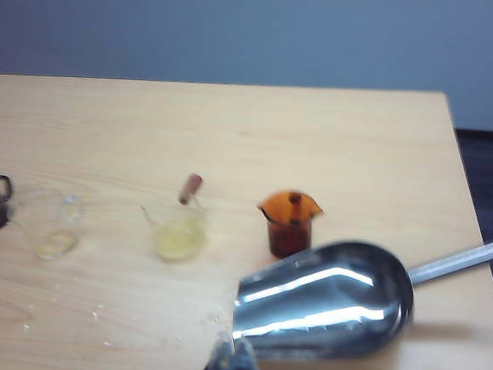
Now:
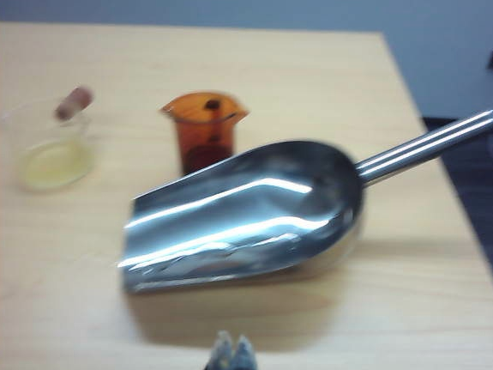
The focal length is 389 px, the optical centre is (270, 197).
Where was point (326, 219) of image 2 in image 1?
[384, 313]
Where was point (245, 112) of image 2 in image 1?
[319, 211]
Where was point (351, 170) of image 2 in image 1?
[403, 273]
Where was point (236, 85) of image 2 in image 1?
[311, 156]
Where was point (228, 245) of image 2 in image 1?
[309, 326]
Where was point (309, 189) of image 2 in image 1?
[372, 282]
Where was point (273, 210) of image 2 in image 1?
[343, 298]
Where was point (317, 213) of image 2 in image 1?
[378, 304]
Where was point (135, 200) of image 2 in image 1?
[241, 281]
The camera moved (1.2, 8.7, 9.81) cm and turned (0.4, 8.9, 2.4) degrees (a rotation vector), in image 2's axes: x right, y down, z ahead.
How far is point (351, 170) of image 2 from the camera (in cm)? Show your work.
Same point in image 1: (403, 273)
Lens distortion: small
With the camera's turn undone = (403, 273) rotated by (-0.4, -8.9, -2.4) degrees = (342, 269)
Shift in y = 269 - 170 = 99 px
Pixels from centre = 269 - 197 = 72 px
Depth = (focal length · move down - pixels from centre · move ahead) / shift = (389 · 8.7 - 72 · 9.81) / 99 = (3384.3 - 706.32) / 99 = 2677.98 / 99 = 27.1 cm
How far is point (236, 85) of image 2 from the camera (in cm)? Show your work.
Same point in image 1: (311, 156)
Lens distortion: small
With the camera's turn undone = (311, 156) rotated by (-0.4, -8.9, -2.4) degrees = (249, 158)
Shift in y = 158 - 85 = 73 px
Pixels from centre = 158 - 197 = -39 px
Depth = (focal length · move down - pixels from centre · move ahead) / shift = (389 · 8.7 - (-39) · 9.81) / 73 = (3384.3 - (-382.59)) / 73 = 3766.89 / 73 = 51.6 cm
